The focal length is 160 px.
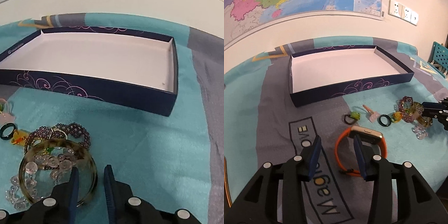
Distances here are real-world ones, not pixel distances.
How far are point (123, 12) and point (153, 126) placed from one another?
0.32m

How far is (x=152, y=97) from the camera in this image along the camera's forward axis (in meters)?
0.16

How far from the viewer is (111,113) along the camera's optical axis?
171 mm

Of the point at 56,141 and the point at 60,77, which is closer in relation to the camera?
the point at 56,141

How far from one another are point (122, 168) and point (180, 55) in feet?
0.81

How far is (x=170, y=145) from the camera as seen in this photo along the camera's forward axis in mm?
143

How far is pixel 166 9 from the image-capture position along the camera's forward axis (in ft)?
1.01

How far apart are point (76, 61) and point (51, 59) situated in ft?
0.17

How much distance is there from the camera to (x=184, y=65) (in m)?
0.25

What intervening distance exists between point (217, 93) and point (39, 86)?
0.25 metres

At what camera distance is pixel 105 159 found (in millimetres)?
133

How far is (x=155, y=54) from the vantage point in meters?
0.27

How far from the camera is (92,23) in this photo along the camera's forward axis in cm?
36.9

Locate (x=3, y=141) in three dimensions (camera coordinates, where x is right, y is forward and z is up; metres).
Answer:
(-0.115, 0.143, -0.030)

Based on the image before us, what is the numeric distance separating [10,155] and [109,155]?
9.7 cm

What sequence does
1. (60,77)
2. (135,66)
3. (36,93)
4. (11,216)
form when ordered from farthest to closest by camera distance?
(135,66) > (36,93) > (60,77) > (11,216)

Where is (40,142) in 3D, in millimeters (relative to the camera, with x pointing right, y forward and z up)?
(-60, 125, -25)

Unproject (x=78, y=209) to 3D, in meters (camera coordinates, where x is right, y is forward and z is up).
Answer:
(-0.023, 0.102, -0.072)

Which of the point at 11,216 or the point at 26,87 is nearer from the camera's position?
the point at 11,216

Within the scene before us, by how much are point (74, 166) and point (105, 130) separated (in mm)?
49

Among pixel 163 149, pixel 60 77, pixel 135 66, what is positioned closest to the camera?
pixel 163 149

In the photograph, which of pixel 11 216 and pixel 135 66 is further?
pixel 135 66

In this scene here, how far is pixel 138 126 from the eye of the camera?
0.16m
